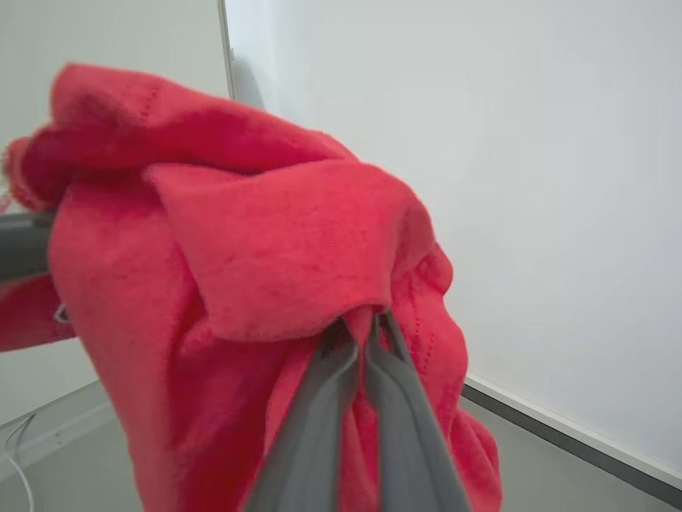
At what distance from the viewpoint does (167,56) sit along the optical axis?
28.61 inches

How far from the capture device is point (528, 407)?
0.659 meters

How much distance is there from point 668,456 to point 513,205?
1.636 ft

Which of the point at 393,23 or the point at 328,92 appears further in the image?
the point at 328,92

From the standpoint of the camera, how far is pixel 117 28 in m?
0.611

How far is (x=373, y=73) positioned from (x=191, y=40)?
366 millimetres

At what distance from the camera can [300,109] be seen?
3.094 feet

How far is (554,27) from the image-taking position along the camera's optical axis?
481 millimetres

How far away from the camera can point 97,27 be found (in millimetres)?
591

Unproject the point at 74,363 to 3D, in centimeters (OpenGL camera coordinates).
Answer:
(-47.3, -19.0, -61.8)

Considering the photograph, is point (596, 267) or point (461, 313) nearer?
point (596, 267)

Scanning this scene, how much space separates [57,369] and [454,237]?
770mm

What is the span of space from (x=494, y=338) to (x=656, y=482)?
36.5 centimetres

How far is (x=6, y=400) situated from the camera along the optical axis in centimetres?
57.2

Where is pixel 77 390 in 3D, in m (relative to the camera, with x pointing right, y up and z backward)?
(-0.496, -0.253, -0.651)

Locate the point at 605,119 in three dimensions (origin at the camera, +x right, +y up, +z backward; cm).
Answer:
(36.8, 19.2, -46.2)

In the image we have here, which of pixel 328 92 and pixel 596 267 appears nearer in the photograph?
pixel 596 267

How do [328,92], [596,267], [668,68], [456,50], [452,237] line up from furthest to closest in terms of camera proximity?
[328,92], [452,237], [456,50], [596,267], [668,68]

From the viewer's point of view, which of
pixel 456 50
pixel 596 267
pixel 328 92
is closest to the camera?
pixel 596 267

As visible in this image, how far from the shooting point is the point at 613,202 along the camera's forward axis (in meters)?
0.478

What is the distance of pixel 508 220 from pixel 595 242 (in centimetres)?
14.3

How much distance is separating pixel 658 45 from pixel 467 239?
389 mm

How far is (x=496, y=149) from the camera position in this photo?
590 mm
